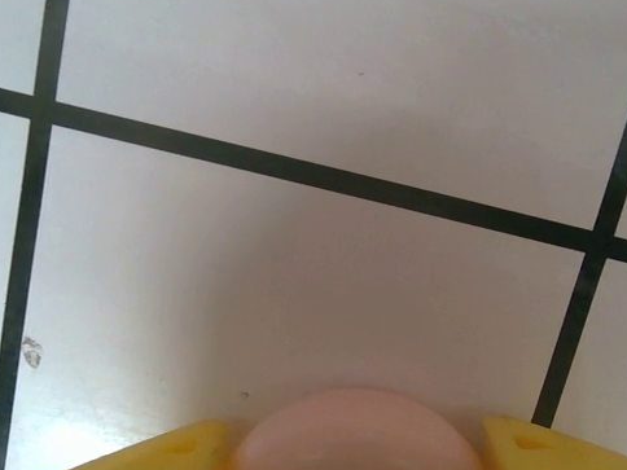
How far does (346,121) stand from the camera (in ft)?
0.287

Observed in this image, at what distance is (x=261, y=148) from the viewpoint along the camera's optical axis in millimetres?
89

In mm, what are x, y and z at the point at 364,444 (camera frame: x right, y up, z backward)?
(8, -33, -78)

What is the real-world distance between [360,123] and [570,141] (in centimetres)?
3.6

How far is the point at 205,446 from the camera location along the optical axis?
7.9 cm

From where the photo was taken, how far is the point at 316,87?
0.087m

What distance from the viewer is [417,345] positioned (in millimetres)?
91

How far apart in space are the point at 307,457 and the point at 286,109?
0.187 feet

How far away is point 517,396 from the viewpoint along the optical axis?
9.1cm

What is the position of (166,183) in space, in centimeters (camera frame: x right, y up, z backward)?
(-2.6, 0.9, -9.1)

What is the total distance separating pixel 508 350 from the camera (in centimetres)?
9.0

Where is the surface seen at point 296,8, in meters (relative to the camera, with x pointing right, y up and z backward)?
(-0.003, 0.037, -0.086)

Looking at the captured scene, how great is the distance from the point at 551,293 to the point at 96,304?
82 mm

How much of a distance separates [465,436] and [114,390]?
0.219 ft

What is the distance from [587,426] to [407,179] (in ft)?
0.187

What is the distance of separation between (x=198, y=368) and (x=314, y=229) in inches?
1.33

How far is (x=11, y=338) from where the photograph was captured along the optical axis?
0.319ft

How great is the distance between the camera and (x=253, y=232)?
0.091m
